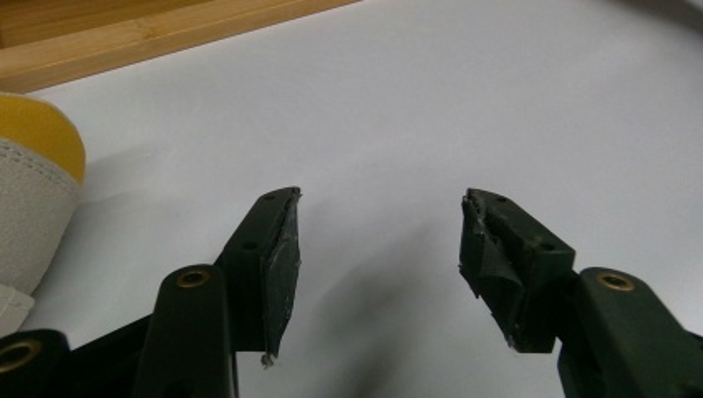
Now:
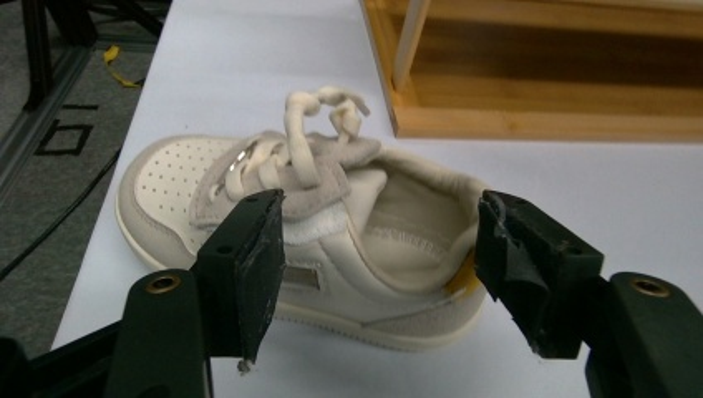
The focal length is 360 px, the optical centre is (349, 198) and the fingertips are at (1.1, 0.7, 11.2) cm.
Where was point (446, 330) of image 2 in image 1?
out of view
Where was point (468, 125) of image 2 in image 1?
[79, 52]
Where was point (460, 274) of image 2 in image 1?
out of view
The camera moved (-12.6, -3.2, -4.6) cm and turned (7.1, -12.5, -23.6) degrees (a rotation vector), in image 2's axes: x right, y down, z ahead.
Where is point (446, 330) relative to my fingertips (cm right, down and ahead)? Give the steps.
Same point in image 1: out of view, so can't triangulate
Depth ≈ 15.1 cm
Right of the camera = (x - centre x) · depth / focal length = (446 - 349) · 15.1 / 360 = 4.1 cm
Down from the camera = (y - centre y) · depth / focal length = (330 - 198) · 15.1 / 360 = 5.5 cm
Offset = (right, down, depth) - fingertips = (4.1, 5.5, 15.1) - (1.1, 0.7, 11.2) = (3.0, 4.8, 3.9) cm
Is that point where the fingertips would close? no
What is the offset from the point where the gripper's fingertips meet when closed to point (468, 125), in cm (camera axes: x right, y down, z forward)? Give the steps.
Same point in image 1: (79, 52)
Lens distortion: small
With the camera's turn undone = (79, 52) rotated by (-7.1, 12.5, 23.6) degrees = (251, 47)
Parallax in x = 251 - 468 = -217 px
Pixels from centre = 251 - 349 = -98 px
Depth = (focal length · move right - pixels from centre · move ahead) / parallax = (360 · (-12.6) - (-98) · (-4.6)) / (-217) = (-4536 - 450.8) / (-217) = -4986.8 / (-217) = 23.0 cm
Right of the camera = (x - centre x) · depth / focal length = (468 - 349) · 23.0 / 360 = 7.6 cm
Down from the camera = (y - centre y) · depth / focal length = (125 - 198) · 23.0 / 360 = -4.7 cm
Offset = (right, down, depth) - fingertips = (7.6, -4.7, 23.0) - (1.1, 0.7, 11.2) = (6.5, -5.4, 11.8) cm
Is that point where the fingertips would close? no
